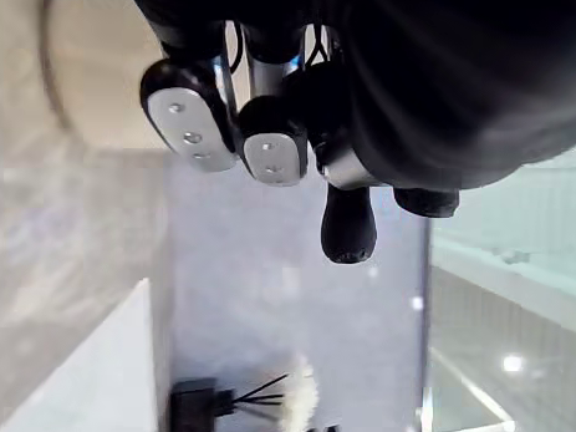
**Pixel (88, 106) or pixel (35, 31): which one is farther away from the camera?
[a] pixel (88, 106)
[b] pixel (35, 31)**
[a] pixel (88, 106)

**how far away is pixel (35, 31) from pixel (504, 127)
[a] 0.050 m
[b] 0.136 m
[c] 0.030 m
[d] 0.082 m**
[b] 0.136 m

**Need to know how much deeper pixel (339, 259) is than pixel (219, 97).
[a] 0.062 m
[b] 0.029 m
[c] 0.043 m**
[b] 0.029 m

